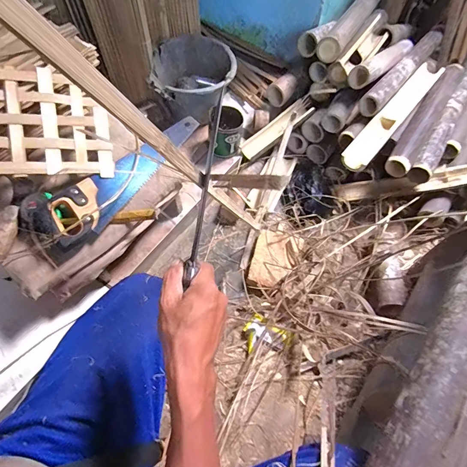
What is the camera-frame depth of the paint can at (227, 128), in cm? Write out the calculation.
Opposite edges: (234, 107), (225, 158)
Actual size across the view ≈ 15.1 cm
Size in the image = sqrt((234 - 225)^2 + (158 - 107)^2) = 52 px
Focal length ≈ 320 px
Depth = focal length * actual size / size in the image = 320 * 15.1 / 52 = 92.9 cm
